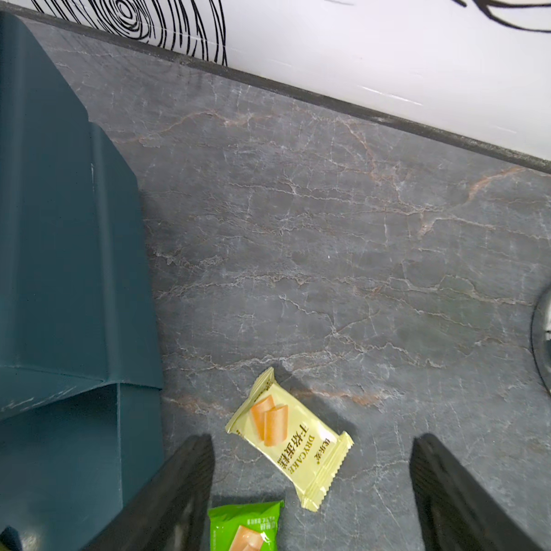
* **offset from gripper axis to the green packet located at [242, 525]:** 0.048 m left / 0.147 m down
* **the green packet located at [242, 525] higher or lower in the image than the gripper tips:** lower
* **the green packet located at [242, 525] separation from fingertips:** 0.164 m
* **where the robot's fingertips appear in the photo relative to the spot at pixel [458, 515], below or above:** above
